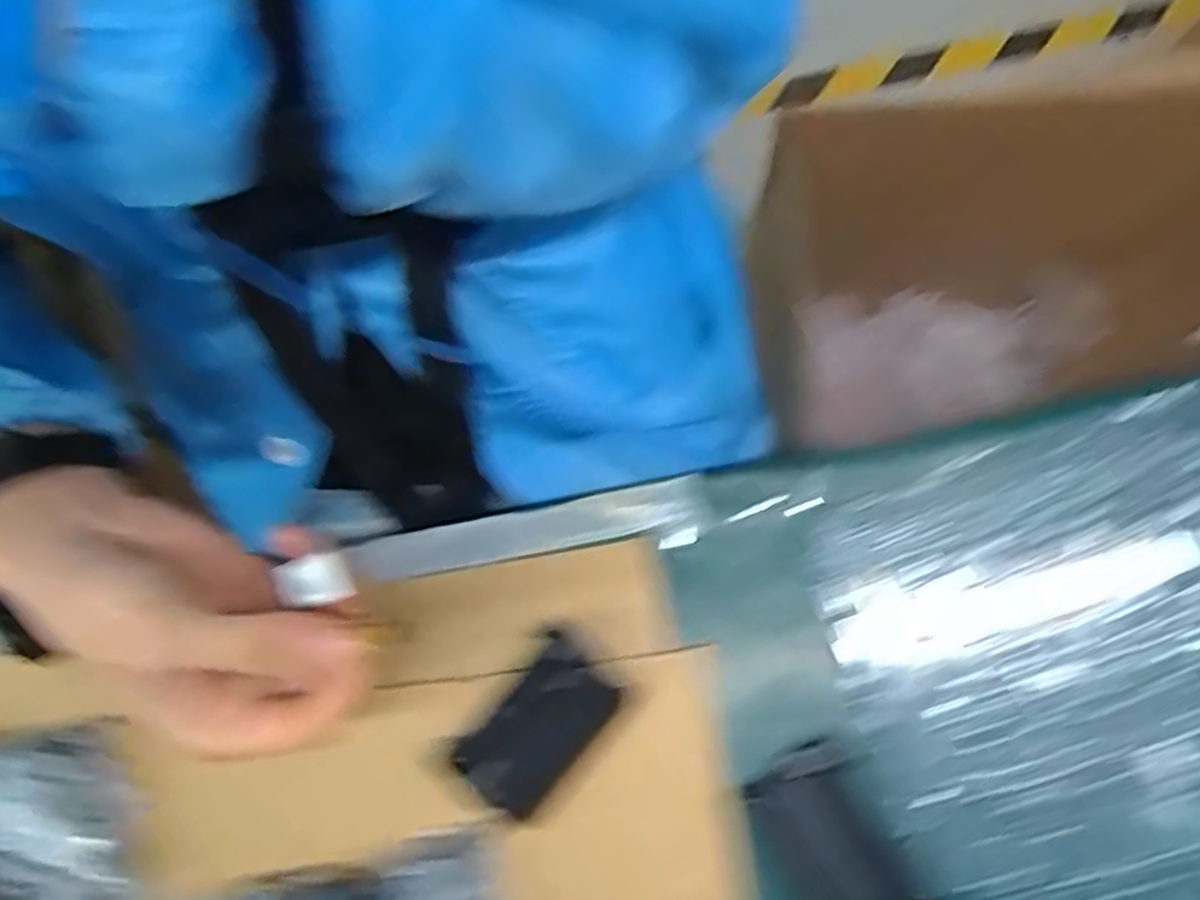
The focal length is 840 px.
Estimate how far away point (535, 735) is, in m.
0.31
